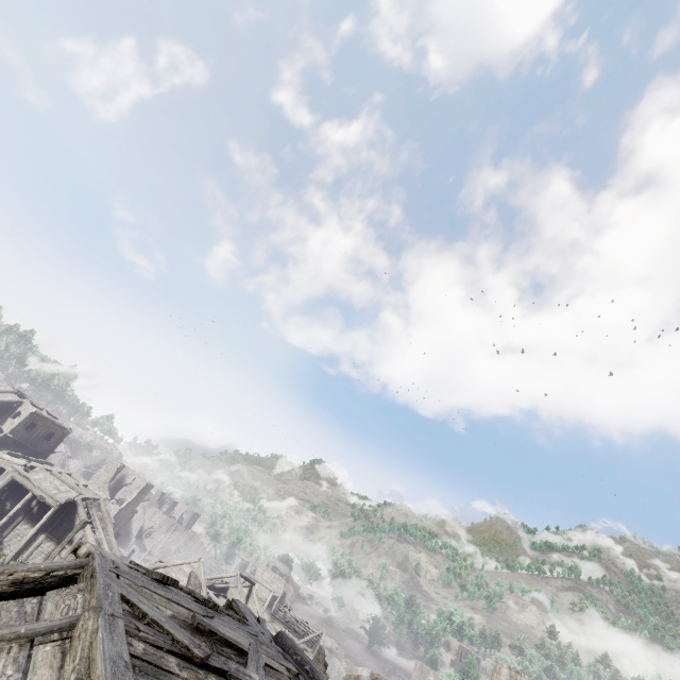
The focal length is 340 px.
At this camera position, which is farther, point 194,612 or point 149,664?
point 194,612

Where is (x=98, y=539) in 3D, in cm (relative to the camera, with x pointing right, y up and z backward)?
(-2127, -1753, -2992)

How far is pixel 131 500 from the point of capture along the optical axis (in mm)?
48094

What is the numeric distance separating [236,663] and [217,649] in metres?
0.43

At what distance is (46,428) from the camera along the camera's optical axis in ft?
123

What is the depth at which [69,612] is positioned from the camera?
5160mm

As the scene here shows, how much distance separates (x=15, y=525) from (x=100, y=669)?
1426 inches

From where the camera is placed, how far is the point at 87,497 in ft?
103

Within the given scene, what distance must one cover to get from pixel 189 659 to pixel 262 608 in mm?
54097

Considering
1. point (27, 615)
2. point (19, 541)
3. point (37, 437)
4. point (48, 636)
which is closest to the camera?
point (48, 636)

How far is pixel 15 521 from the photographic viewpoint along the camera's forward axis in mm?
28328

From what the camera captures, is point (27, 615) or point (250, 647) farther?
point (250, 647)

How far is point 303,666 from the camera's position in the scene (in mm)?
9531

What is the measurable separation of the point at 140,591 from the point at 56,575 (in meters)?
1.61

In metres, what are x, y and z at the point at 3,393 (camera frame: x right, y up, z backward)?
(-36.41, -5.81, -36.81)

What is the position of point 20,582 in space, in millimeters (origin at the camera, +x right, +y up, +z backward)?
(-5807, -4415, -6184)

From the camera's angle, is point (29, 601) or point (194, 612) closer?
point (29, 601)

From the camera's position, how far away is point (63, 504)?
91.9 ft

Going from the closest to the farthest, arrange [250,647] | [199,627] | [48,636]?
1. [48,636]
2. [199,627]
3. [250,647]

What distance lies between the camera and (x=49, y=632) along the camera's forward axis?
4.63 m

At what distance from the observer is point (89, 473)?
69.7 meters

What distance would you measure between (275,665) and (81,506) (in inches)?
1269

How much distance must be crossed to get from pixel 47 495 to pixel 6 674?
1290 inches
